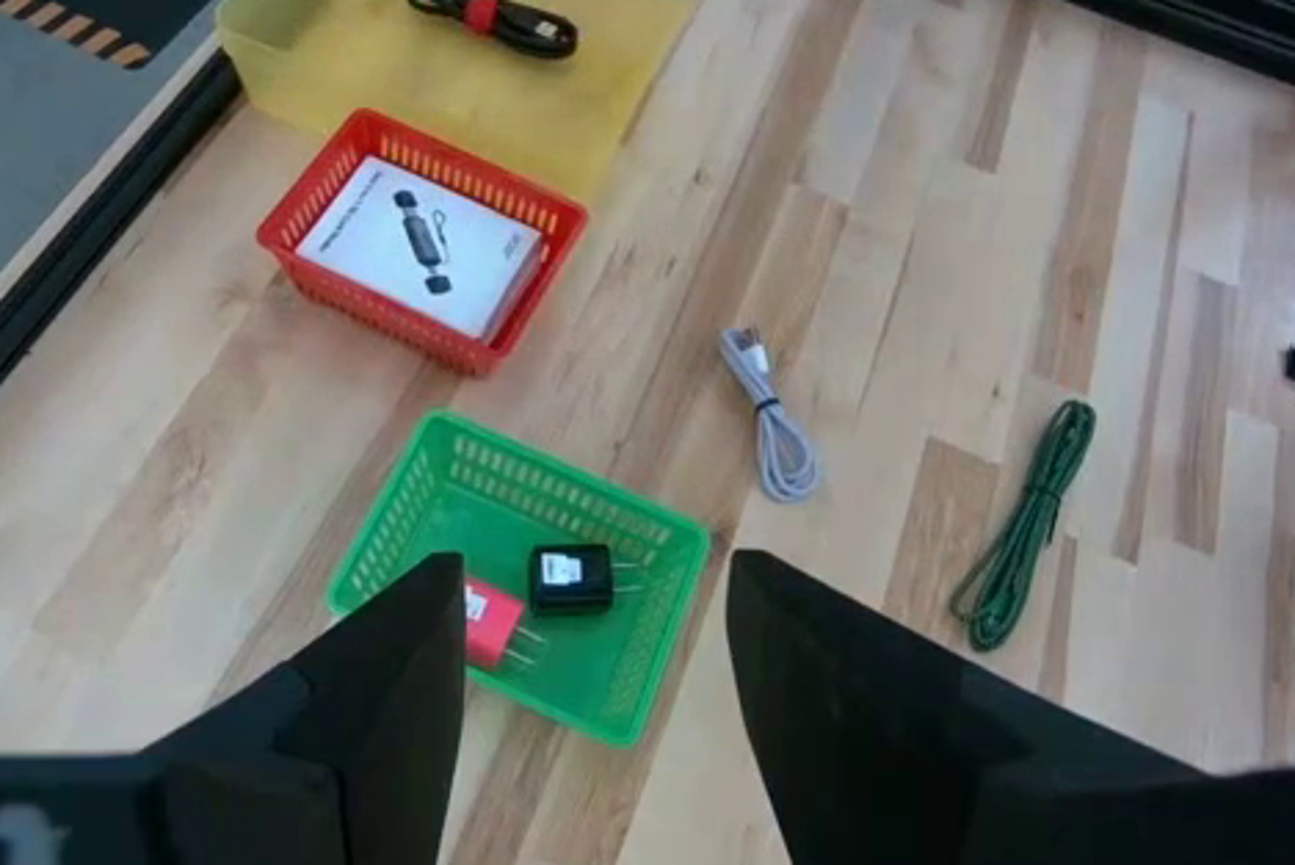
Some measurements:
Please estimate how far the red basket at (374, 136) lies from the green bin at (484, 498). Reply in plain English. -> Roughly 22.7 cm.
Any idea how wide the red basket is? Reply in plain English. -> My estimate is 15.1 cm.
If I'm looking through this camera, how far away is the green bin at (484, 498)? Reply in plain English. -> The green bin at (484, 498) sits about 48.4 cm away.
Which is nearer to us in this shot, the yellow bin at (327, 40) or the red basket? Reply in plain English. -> The red basket is closer to the camera.
